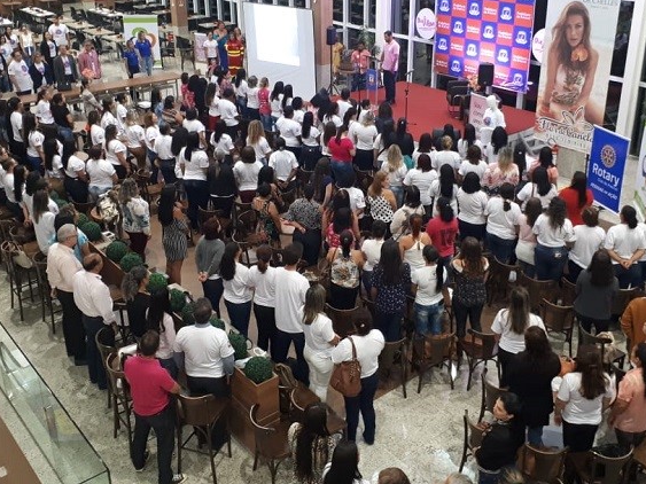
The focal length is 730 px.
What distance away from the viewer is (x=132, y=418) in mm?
6258

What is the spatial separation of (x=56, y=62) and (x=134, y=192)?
8833 mm

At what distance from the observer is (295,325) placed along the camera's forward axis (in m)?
5.81

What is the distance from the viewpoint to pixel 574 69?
9.81m

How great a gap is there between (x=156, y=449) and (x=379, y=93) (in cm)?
1033

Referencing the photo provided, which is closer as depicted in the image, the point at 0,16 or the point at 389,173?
the point at 389,173

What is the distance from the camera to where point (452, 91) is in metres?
13.3

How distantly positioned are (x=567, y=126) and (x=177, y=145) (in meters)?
5.23

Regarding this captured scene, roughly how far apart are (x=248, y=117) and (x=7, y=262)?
547 cm

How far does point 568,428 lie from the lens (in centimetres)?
478

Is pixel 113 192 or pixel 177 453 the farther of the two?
pixel 113 192

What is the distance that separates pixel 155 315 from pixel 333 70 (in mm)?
11486

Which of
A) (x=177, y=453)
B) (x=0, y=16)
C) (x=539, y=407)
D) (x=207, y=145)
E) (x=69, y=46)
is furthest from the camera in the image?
(x=0, y=16)

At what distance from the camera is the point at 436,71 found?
47.0ft

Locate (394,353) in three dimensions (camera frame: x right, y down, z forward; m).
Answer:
(0.58, 0.92, 6.02)

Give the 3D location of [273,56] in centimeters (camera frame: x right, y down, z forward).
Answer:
(-98, -367, 1451)

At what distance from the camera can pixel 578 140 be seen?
32.0ft

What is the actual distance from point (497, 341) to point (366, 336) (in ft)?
5.14

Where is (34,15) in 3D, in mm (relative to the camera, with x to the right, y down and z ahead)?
(-9055, -7130, 23156)

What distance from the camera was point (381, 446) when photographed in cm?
570

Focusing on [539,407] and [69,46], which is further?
[69,46]

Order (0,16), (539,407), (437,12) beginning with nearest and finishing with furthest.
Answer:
(539,407) < (437,12) < (0,16)

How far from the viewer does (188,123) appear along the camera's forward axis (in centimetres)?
984
